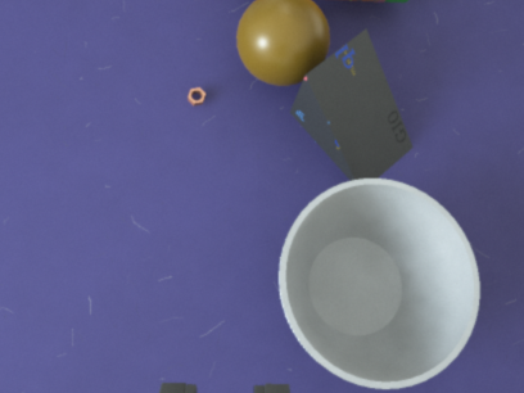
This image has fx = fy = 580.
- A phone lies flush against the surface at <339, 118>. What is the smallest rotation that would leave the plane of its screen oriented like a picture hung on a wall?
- 50°.
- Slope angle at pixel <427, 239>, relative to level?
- 67°.
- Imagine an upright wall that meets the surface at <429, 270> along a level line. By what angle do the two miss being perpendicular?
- 62°.
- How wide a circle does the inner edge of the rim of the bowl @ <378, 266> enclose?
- 9.6 cm.
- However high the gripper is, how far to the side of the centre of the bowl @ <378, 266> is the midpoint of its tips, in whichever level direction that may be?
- 9.2 cm.
